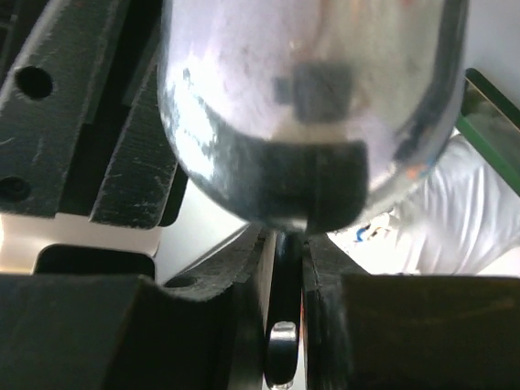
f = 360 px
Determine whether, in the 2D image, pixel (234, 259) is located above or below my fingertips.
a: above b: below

b

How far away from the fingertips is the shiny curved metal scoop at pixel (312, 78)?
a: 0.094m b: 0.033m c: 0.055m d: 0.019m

a

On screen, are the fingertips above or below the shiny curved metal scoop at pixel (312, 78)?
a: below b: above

a

